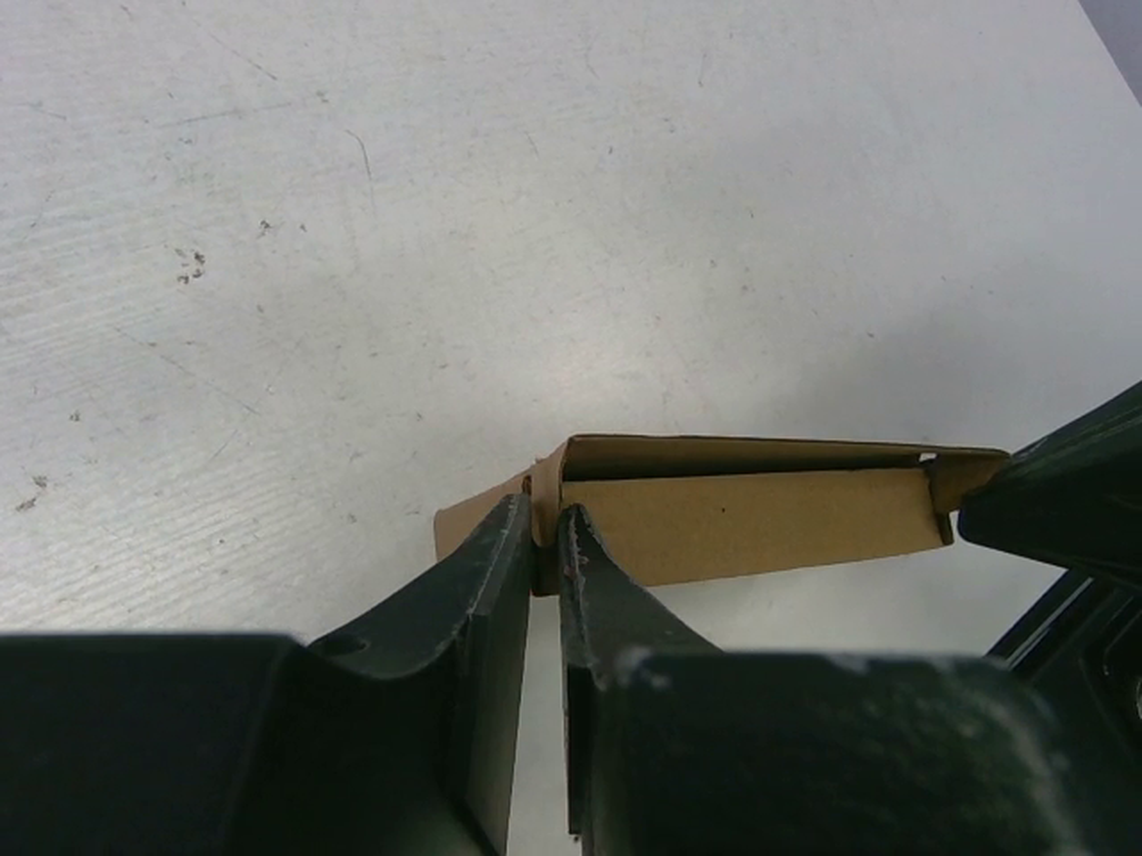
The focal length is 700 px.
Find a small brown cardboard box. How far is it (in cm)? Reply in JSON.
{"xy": [687, 509], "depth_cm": 16.5}
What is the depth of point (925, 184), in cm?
37.3
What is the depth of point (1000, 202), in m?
0.397
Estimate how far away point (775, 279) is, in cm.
30.9
